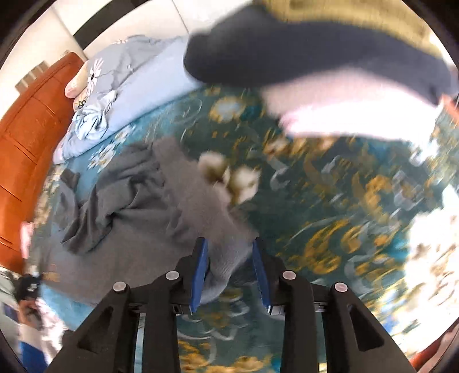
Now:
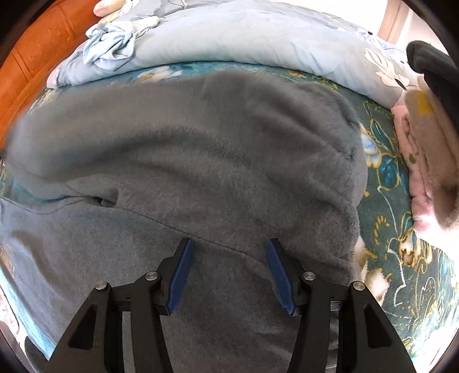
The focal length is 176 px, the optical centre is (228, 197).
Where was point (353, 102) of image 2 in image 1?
[231, 87]
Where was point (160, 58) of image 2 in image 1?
[123, 122]
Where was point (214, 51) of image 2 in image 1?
[147, 106]
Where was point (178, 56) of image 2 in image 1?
[132, 117]
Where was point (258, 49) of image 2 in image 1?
[167, 93]
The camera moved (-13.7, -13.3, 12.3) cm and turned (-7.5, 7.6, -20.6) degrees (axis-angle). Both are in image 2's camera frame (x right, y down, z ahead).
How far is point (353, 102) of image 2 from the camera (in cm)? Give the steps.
Same point in image 1: (231, 87)
Lens distortion: too large to triangulate
Depth by eye ≈ 19.4 cm
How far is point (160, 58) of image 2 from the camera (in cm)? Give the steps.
Same point in image 1: (123, 122)
Lens distortion: too large to triangulate
Depth by eye ≈ 22.1 cm
